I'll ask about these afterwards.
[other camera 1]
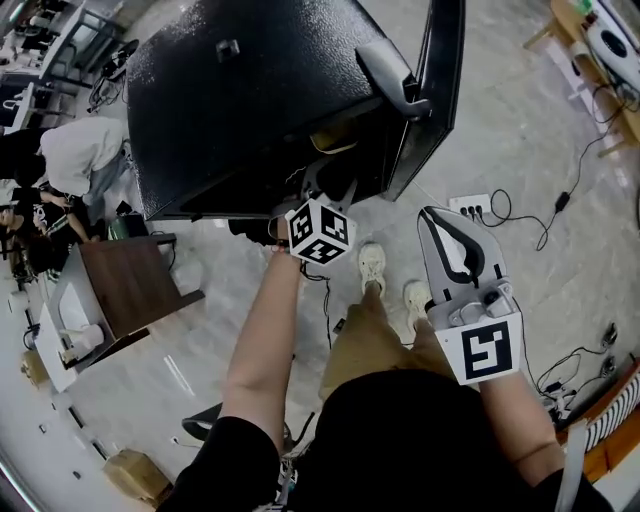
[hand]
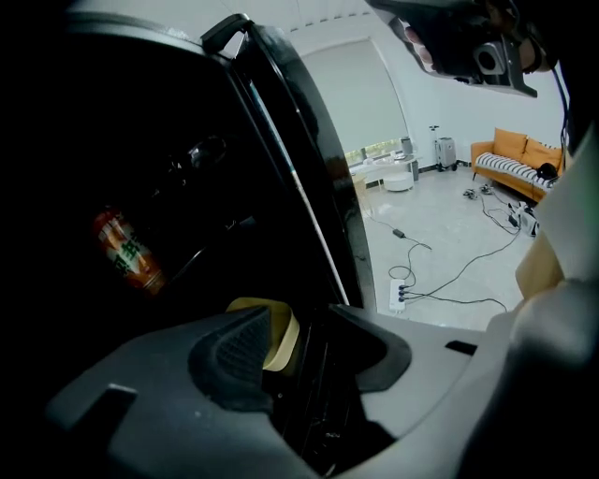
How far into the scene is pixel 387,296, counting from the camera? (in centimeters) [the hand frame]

107.0

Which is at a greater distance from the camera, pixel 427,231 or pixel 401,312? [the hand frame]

pixel 427,231

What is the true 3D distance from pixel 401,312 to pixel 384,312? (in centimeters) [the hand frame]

13.7

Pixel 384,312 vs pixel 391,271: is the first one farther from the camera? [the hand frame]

No

